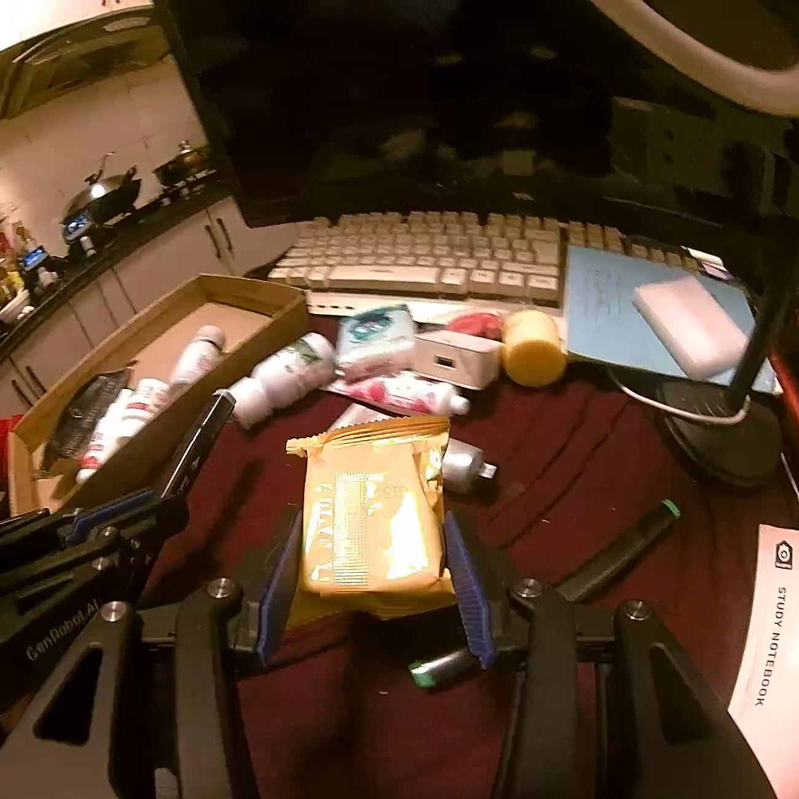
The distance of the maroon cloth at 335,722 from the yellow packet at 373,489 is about 10.5 cm.
